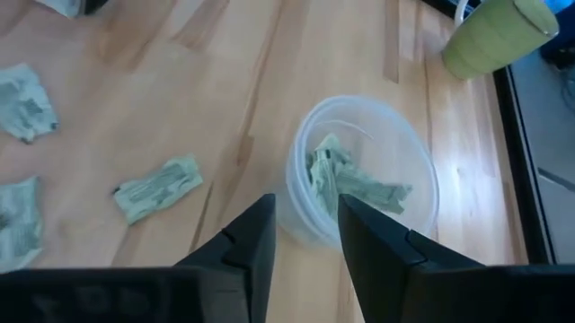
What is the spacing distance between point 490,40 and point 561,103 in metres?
2.906

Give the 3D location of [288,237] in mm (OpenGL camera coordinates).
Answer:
(3, -61, -233)

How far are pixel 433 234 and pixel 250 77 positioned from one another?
0.237 metres

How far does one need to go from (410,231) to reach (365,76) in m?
0.295

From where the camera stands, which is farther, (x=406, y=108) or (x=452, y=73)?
(x=452, y=73)

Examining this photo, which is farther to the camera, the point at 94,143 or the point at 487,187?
the point at 487,187

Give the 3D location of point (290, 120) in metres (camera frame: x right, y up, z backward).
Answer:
(0.005, 0.037, -0.276)

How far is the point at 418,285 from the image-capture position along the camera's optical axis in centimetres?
5.8

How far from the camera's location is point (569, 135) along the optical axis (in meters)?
2.252

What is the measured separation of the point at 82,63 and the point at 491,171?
44.6cm

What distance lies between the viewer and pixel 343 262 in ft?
0.795

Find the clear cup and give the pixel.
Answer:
(395, 144)

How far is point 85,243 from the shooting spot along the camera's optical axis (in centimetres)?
18.2

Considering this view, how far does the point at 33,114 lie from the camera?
0.637 feet

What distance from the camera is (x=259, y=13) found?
31.5 cm

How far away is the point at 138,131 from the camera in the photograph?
0.220 m

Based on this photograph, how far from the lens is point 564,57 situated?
100.78 inches

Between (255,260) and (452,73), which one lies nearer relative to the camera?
(255,260)
